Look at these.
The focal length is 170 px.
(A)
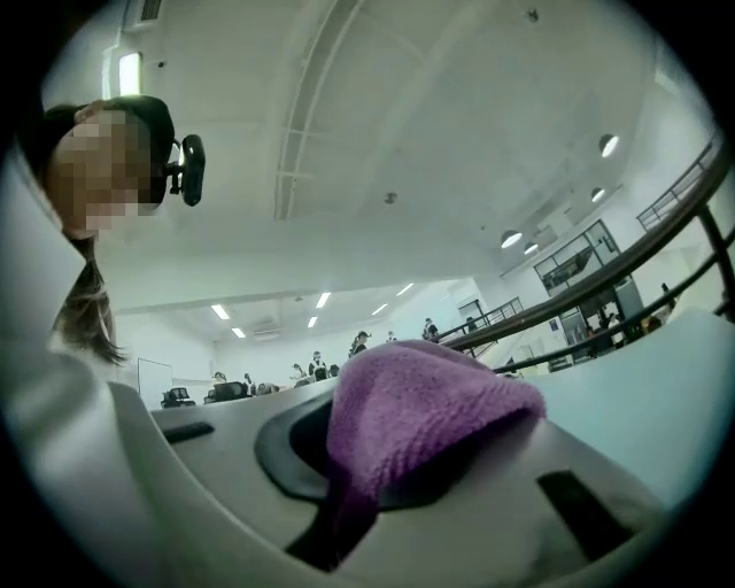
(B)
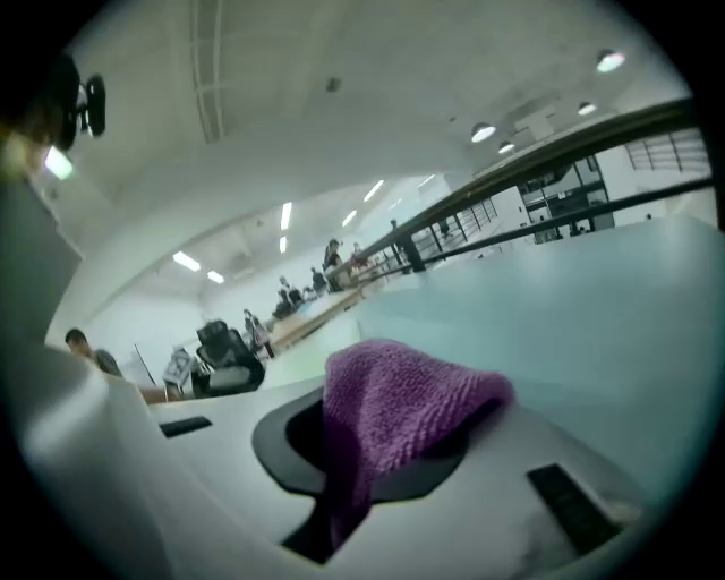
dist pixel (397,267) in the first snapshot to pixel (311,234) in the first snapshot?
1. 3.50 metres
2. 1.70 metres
2
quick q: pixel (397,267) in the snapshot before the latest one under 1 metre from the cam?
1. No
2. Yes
1
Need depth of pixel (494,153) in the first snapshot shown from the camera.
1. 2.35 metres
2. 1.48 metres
1
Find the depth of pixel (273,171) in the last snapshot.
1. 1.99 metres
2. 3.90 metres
1
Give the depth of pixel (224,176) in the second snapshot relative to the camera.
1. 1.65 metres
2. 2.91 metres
1
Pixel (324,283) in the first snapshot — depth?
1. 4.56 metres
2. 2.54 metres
2
